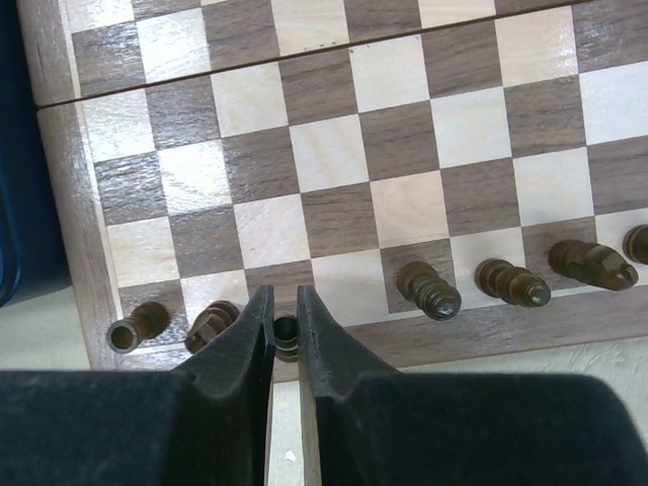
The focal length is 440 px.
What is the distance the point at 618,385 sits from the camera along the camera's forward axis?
0.225m

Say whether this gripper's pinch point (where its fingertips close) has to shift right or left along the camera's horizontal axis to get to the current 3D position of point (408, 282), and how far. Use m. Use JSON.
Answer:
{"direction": "right", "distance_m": 0.048}

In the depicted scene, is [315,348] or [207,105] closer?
[315,348]

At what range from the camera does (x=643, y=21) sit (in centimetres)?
18.8

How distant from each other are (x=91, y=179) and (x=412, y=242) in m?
0.149

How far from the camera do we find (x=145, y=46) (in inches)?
7.51

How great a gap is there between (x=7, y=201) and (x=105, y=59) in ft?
0.250

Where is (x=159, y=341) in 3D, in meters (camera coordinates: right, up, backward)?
(-0.078, -0.047, -0.201)

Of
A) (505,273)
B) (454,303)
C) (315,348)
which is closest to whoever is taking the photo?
(315,348)

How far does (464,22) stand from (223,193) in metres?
0.125

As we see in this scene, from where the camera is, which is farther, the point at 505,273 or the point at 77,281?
the point at 77,281

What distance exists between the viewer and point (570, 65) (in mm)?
190

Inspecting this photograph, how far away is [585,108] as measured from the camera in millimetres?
191

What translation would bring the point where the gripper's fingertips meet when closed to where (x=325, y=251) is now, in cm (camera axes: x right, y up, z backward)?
(1.3, 1.4, -4.8)

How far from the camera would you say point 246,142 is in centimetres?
19.3

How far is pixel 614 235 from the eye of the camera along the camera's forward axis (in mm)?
195

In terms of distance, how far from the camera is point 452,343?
7.87 inches

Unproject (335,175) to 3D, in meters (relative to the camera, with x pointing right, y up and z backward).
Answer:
(0.005, 0.029, -0.194)

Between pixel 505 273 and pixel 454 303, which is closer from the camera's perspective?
pixel 454 303

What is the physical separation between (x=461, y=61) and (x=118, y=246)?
172 millimetres

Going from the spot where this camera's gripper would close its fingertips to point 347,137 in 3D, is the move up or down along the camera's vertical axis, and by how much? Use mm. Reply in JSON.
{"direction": "up", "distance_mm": 63}

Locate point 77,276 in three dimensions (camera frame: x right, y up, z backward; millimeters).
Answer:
(-117, -16, -199)

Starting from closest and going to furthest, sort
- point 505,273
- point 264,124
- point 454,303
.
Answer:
point 454,303 < point 505,273 < point 264,124

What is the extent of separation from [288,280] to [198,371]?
0.123m

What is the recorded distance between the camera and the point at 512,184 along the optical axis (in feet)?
0.636

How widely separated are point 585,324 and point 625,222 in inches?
1.83

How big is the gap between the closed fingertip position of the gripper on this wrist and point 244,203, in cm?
6.3
